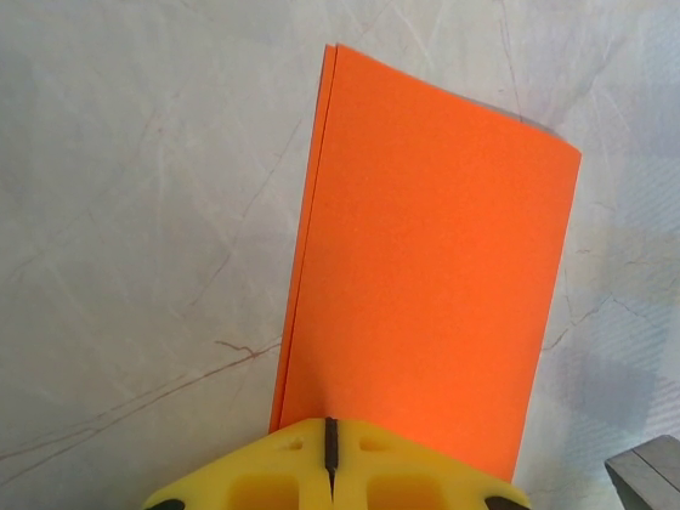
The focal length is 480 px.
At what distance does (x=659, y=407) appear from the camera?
30.1 centimetres

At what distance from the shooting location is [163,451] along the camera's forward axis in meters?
0.070

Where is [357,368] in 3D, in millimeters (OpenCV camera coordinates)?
(3, 23, 94)

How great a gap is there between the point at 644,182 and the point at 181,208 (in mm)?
196

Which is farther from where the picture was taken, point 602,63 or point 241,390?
point 602,63

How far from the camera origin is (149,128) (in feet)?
0.200

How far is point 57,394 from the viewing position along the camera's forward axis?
59mm

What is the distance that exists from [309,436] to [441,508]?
0.99 inches

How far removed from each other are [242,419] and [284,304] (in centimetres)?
2.1

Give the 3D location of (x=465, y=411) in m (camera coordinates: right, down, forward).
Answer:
(0.034, 0.042, 0.128)

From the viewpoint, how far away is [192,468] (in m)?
0.075

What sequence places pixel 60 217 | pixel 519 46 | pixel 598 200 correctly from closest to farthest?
pixel 60 217 → pixel 519 46 → pixel 598 200

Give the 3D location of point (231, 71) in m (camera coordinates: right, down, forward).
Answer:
(-0.015, -0.026, 0.067)

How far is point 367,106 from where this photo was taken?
3.33 inches

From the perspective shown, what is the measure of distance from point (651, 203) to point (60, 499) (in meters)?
0.231

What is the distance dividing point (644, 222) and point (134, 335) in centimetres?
21.3

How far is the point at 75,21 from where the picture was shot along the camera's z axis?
0.175ft

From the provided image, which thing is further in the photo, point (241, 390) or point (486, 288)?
point (486, 288)

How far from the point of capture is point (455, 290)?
113 millimetres

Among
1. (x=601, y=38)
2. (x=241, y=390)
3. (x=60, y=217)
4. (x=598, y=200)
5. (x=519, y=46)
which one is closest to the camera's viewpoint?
(x=60, y=217)

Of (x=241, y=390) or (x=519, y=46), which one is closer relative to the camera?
(x=241, y=390)

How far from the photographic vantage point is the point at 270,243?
0.252 ft

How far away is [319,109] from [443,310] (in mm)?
56
